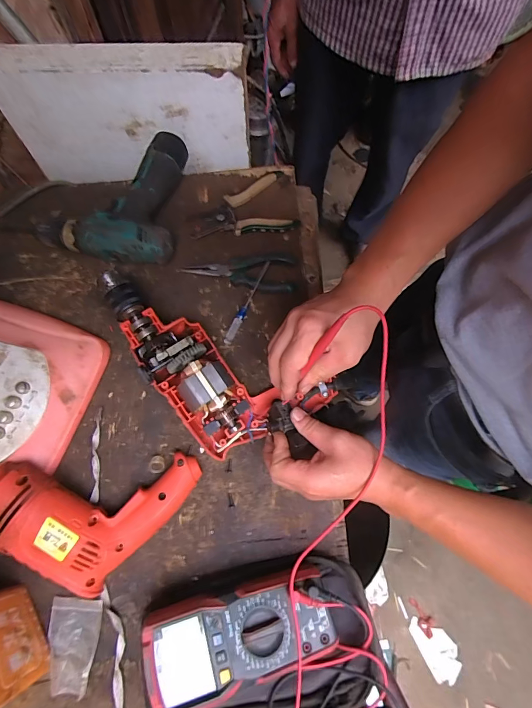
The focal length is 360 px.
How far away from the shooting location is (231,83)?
1.623 ft

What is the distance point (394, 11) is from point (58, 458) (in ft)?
2.65

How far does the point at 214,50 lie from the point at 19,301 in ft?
1.45

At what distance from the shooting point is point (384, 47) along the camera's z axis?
61.3 cm

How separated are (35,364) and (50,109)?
0.39 meters

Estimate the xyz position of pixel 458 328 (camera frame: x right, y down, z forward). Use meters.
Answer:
(0.190, -0.025, 0.359)

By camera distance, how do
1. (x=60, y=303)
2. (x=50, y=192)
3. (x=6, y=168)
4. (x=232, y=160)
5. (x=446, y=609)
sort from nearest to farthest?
(x=60, y=303), (x=50, y=192), (x=232, y=160), (x=6, y=168), (x=446, y=609)

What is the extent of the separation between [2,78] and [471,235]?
63.6 centimetres

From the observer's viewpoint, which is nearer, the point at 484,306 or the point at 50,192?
the point at 484,306

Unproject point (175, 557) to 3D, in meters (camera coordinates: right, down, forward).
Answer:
(-0.103, 0.232, 0.413)

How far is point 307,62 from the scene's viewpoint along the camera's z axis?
95.7 cm

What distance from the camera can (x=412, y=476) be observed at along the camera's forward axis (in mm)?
352

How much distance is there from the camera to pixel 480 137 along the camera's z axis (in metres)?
0.30

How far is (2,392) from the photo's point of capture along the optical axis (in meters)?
0.41

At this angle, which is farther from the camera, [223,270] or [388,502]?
[223,270]

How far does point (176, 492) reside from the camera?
41.9cm

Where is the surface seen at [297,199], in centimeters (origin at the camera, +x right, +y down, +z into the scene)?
(4.8, -23.7, 55.5)

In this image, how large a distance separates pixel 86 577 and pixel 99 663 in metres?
0.09

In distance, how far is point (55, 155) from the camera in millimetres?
603

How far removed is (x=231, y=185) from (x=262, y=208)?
62 millimetres

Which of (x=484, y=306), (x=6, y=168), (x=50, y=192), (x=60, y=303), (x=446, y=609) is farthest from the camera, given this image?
(x=446, y=609)

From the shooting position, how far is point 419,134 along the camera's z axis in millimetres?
832

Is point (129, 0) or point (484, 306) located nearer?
point (484, 306)
